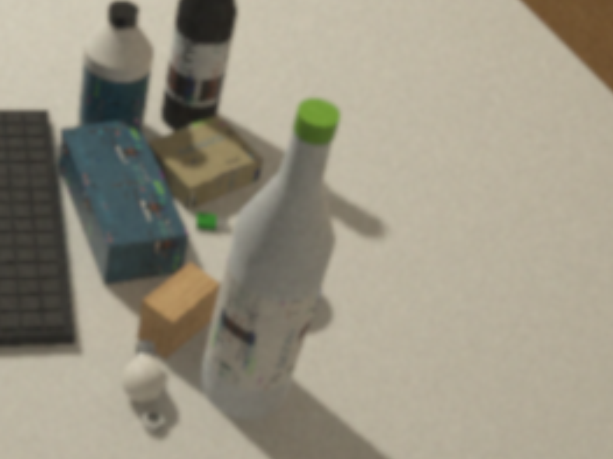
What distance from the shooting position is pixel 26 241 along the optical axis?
1049 mm

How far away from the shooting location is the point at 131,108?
1.155 m

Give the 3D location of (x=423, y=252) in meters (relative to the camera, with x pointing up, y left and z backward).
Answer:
(-0.023, -0.113, -1.172)

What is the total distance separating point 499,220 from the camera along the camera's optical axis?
4.038 feet

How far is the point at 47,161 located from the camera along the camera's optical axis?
1.133 m

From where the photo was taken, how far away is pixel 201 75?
3.844 feet

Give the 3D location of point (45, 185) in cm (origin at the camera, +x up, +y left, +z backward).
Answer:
(4.2, 24.8, -110.5)

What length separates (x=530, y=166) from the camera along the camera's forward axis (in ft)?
4.280

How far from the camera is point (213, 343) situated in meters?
0.950

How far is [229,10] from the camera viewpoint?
113.6cm

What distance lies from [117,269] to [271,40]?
43.6 cm

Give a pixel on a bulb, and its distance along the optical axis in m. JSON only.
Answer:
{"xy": [143, 373], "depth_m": 0.949}

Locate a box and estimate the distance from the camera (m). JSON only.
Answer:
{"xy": [122, 201], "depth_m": 1.061}

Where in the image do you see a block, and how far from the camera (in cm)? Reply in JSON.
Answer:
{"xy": [178, 311], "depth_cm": 98.4}
